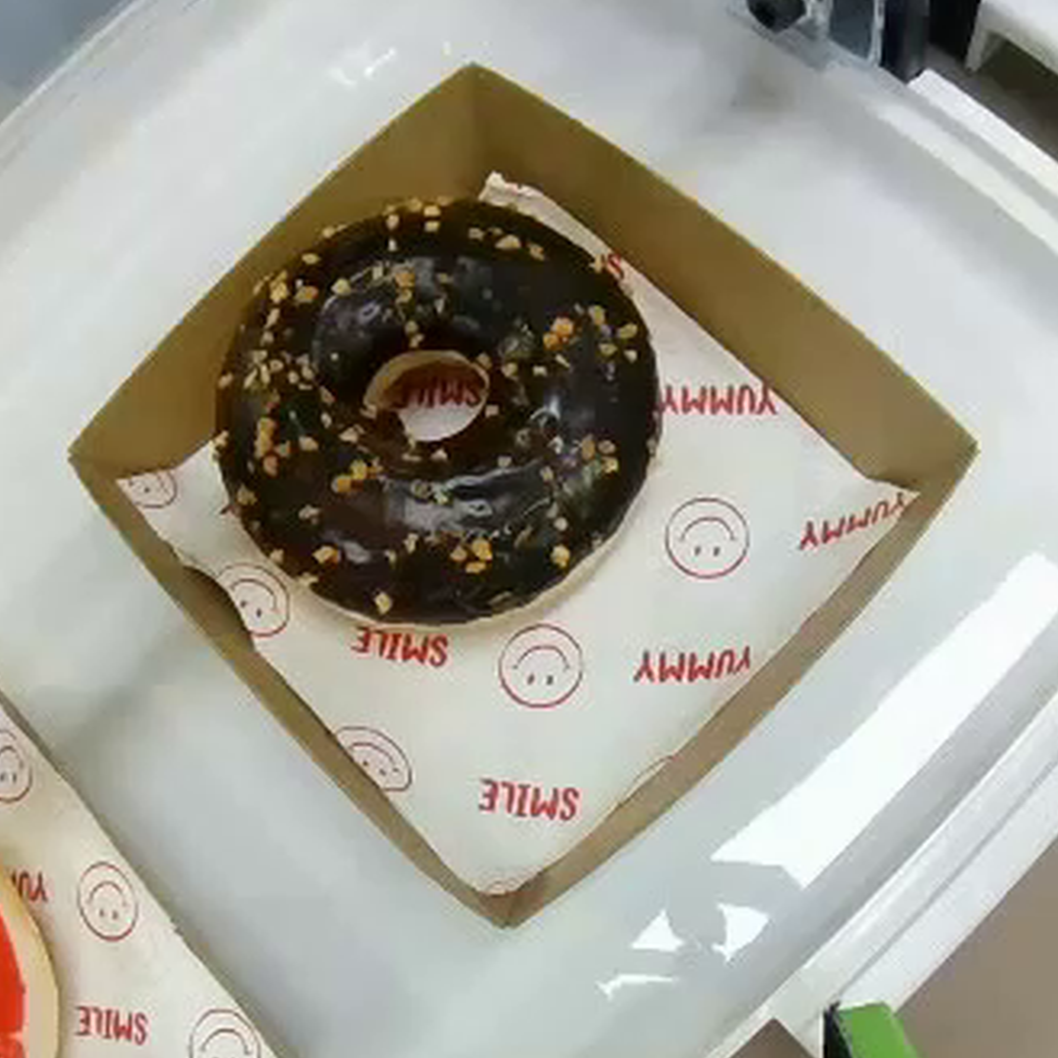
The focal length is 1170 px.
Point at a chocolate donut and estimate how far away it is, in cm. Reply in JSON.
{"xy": [400, 525], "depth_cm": 21.8}
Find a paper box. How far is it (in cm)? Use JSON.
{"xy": [477, 123], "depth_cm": 23.8}
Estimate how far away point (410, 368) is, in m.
0.236
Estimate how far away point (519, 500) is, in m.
0.215
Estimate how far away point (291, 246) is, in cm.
24.2
